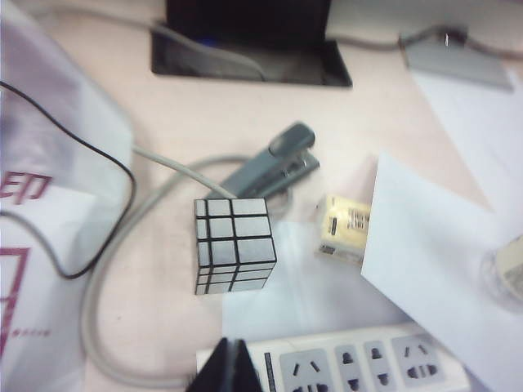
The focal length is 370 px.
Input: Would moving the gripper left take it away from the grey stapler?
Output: Yes
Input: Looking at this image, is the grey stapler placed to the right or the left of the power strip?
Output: left
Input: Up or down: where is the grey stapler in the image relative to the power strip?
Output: up
